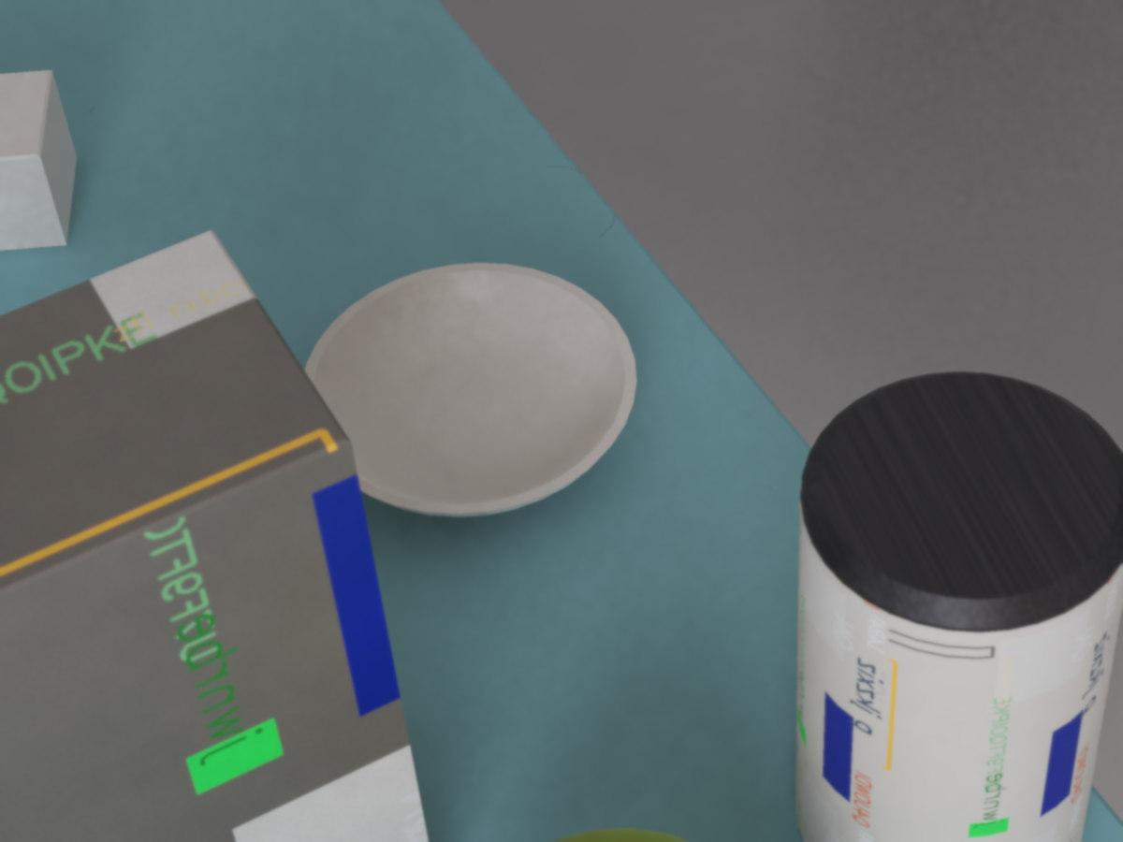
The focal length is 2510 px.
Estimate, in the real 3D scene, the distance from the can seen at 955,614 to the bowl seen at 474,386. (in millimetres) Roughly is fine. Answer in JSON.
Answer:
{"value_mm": 230}
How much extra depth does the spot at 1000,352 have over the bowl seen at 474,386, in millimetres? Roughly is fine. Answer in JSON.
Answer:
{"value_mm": 1041}
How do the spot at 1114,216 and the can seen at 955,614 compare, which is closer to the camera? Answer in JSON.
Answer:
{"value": "can seen at 955,614"}
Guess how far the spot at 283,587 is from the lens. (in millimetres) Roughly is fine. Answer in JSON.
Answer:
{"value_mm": 466}
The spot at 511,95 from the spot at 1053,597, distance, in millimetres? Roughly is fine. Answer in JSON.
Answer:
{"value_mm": 332}
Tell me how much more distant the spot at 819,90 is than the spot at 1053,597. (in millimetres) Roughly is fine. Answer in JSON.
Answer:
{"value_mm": 1432}
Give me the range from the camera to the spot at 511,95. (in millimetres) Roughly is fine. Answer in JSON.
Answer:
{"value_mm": 761}
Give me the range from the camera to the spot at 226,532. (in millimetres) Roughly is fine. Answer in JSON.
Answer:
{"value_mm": 448}
